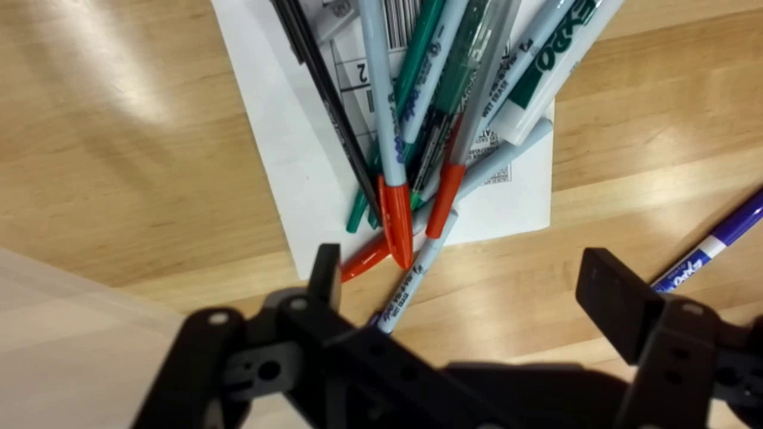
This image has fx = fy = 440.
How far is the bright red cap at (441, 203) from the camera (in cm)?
23.1
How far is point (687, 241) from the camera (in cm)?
29.6
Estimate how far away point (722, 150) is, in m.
0.262
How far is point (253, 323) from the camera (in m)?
0.112
